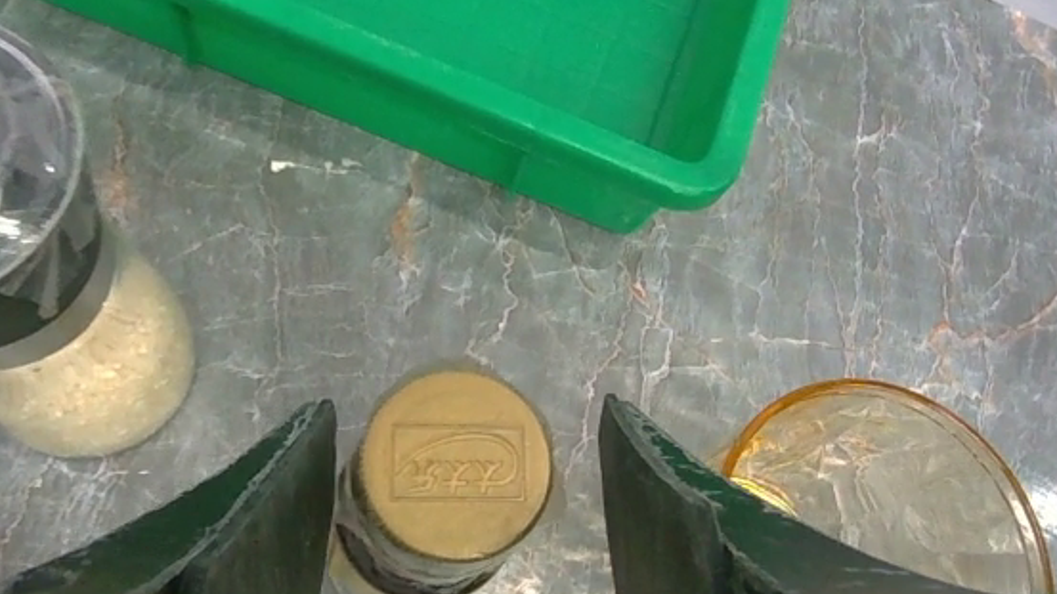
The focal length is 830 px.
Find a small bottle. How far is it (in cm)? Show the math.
Pixel: (446, 487)
Edge pixels: (360, 449), (513, 550)
Size in the image = sqrt((513 - 360)^2 + (550 - 449)^2) = 183 px
Physical size ≈ 2.6 cm
Distance = focal length * physical size / size in the image = 830 * 2.6 / 183 = 11.8 cm
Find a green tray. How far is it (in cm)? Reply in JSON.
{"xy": [518, 10], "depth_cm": 33.5}
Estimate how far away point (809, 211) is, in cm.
32.4
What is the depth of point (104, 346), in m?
0.21
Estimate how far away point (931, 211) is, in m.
0.33
